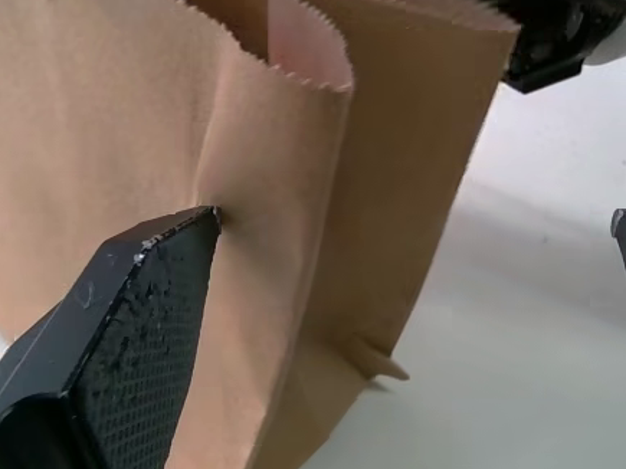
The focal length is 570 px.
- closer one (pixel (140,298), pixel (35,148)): pixel (140,298)
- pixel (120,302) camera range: 2.6 inches
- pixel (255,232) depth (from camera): 3.9 inches
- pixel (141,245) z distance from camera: 2.9 inches
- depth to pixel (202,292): 3.5 inches
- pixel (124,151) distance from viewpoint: 4.4 inches
